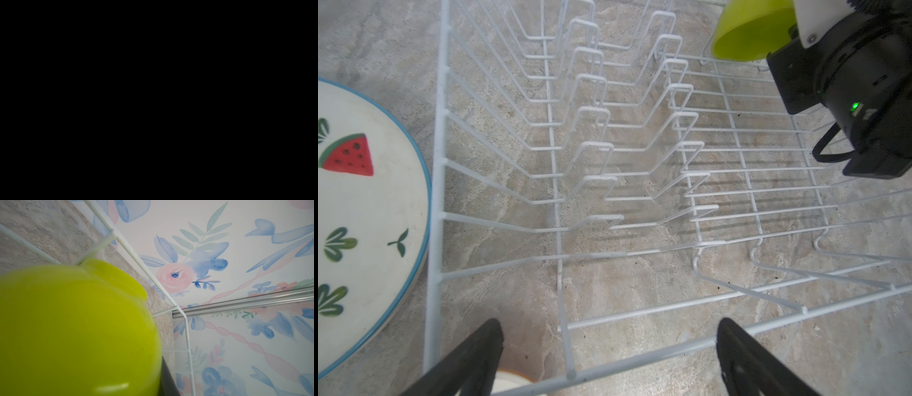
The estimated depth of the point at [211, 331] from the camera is 18.3 in.
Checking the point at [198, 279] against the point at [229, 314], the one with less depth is the point at [198, 279].
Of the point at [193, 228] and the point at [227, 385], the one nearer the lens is the point at [193, 228].
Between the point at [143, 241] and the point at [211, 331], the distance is 17.2 in.
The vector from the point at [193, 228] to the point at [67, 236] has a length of 8.7 in.
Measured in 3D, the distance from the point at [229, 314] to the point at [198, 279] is 9.4 in.
